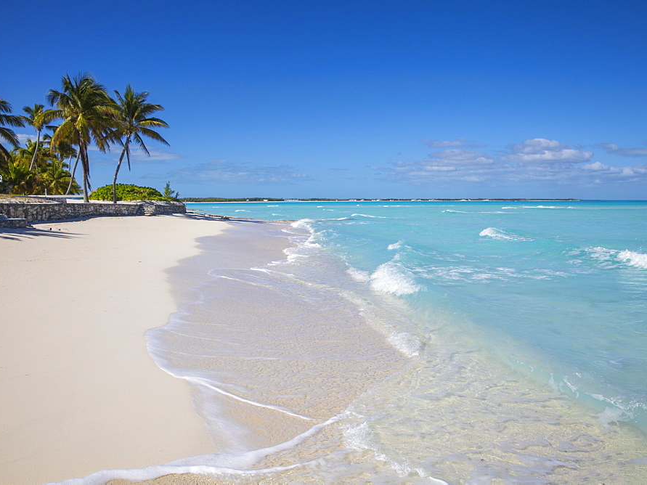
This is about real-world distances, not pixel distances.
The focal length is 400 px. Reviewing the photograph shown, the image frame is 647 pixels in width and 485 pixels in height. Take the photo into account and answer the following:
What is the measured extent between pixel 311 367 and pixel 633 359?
3801mm

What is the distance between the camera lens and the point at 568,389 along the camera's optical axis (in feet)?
13.0

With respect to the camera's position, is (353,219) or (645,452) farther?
(353,219)

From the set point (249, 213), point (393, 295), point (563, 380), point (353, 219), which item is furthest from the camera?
point (249, 213)

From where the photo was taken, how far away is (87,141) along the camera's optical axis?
25.9 m

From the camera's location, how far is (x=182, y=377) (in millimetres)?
3821

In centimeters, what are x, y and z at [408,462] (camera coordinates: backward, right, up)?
(-273, 58, -150)

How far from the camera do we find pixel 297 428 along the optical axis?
310 centimetres

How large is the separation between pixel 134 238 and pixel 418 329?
12330 mm

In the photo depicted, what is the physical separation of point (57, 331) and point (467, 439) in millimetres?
4478

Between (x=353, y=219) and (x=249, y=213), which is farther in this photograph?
(x=249, y=213)

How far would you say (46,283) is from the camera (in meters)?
6.80

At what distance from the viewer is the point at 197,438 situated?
2860mm

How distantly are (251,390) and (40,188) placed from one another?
132 feet

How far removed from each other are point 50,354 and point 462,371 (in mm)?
4225

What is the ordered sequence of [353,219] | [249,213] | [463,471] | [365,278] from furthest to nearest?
[249,213]
[353,219]
[365,278]
[463,471]

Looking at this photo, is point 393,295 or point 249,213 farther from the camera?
point 249,213

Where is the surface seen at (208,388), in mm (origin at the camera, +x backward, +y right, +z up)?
(-3669, -1038, -1321)

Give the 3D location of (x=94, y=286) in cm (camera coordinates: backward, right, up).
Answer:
(-695, -390, -75)

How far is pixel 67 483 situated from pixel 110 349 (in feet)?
7.11

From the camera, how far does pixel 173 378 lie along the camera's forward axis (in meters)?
3.78

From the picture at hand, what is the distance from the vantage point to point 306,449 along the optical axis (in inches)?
111

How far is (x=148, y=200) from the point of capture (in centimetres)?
3217
